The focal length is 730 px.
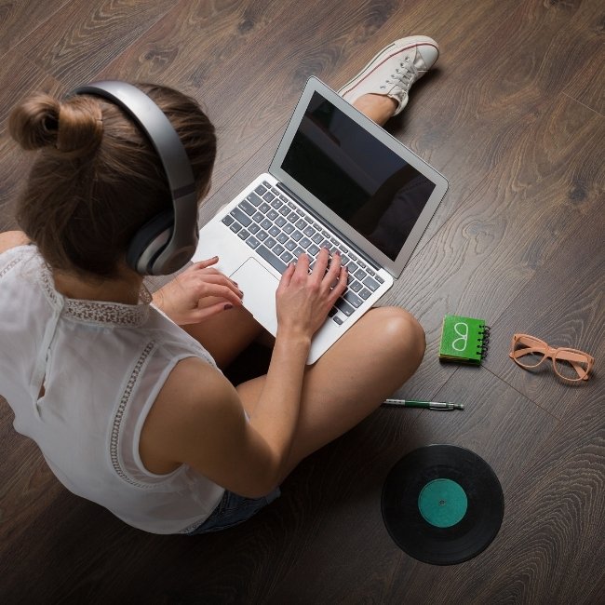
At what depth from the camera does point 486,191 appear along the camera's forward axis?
1580 millimetres

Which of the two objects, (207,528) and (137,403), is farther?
(207,528)

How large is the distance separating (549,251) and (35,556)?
1202 millimetres

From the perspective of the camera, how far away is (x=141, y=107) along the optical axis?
0.70 m

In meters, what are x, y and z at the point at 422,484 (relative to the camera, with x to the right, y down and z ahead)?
(0.23, 0.35, 1.42)

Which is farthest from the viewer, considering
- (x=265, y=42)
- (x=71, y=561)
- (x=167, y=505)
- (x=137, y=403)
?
(x=265, y=42)

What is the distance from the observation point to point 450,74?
1660 millimetres

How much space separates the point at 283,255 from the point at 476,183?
1.75 ft

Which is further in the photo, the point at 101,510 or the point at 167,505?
the point at 101,510

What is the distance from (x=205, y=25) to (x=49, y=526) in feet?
3.81

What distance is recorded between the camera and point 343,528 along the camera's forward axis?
1.41 metres

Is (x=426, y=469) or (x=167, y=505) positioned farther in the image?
(x=426, y=469)

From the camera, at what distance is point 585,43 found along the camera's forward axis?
65.1 inches

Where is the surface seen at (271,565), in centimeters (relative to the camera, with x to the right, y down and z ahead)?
(-6, 50, 140)

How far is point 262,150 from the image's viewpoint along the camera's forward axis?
1.64m

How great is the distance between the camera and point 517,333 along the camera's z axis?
148 centimetres

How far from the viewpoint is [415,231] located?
1.22m

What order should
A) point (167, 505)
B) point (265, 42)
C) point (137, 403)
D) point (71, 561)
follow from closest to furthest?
point (137, 403)
point (167, 505)
point (71, 561)
point (265, 42)

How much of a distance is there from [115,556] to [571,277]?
1.07 meters

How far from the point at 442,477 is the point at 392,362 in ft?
1.12

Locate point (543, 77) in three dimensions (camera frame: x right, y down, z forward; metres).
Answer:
(0.54, -0.50, 1.64)

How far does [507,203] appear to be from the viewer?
1569 millimetres

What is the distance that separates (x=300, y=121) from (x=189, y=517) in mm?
683
